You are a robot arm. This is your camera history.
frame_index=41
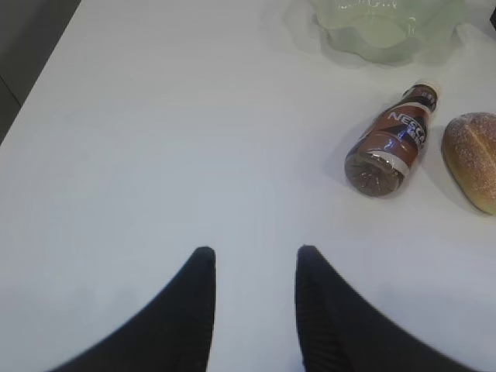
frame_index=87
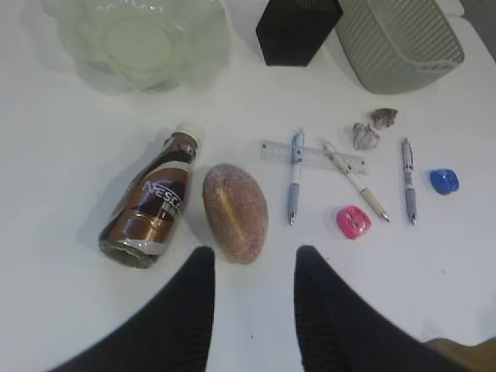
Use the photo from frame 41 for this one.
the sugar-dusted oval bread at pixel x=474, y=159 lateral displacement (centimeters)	21.0 right
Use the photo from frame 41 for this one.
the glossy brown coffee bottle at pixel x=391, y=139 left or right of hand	right
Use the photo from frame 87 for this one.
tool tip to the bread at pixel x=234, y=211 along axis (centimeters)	24.4
